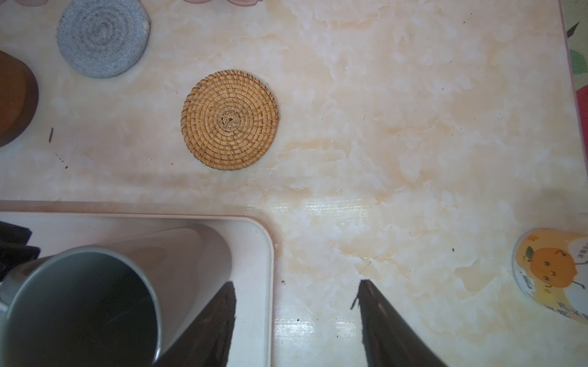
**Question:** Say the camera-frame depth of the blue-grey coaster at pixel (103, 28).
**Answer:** 9.5 in

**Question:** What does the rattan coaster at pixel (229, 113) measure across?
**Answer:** 4.2 in

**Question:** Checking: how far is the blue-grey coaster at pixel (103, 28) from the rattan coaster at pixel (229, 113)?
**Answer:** 7.1 in

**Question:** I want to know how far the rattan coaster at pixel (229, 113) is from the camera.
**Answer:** 9.1 in

